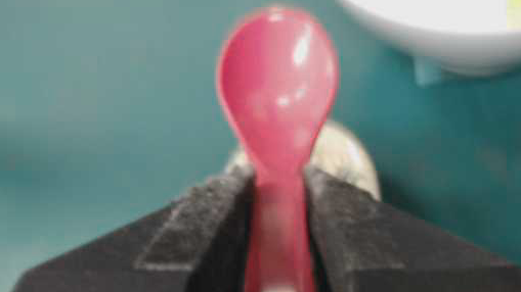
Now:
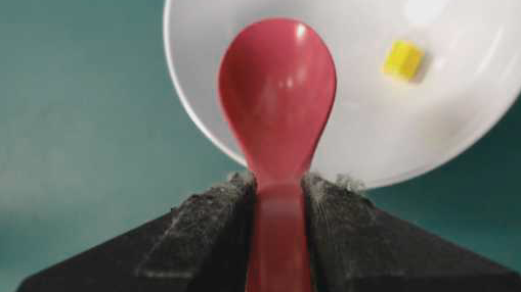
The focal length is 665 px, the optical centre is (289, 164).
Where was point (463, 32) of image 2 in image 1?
out of view
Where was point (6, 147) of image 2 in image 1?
[95, 81]
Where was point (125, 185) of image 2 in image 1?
[213, 115]
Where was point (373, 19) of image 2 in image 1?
out of view
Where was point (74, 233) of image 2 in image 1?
[147, 155]
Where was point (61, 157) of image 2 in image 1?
[151, 91]
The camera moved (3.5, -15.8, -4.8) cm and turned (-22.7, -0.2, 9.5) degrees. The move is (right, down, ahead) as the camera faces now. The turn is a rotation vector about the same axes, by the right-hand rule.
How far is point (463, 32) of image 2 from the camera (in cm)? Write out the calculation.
Same point in image 1: out of view, so can't triangulate
Depth ≈ 29.7 cm
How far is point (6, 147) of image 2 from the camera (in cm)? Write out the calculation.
Same point in image 1: (95, 81)
Lens distortion: small
Without the rotation = (95, 81) rotated by (22.7, 0.2, -9.5) degrees = (36, -175)
Disparity in y = -175 - 147 = -322 px
Pixels from centre = -175 - 164 = -339 px
Depth = (focal length · move down - pixels from centre · move ahead) / disparity = (665 · (-15.8) - (-339) · (-4.8)) / (-322) = (-10507 - 1627.2) / (-322) = -12134.2 / (-322) = 37.7 cm
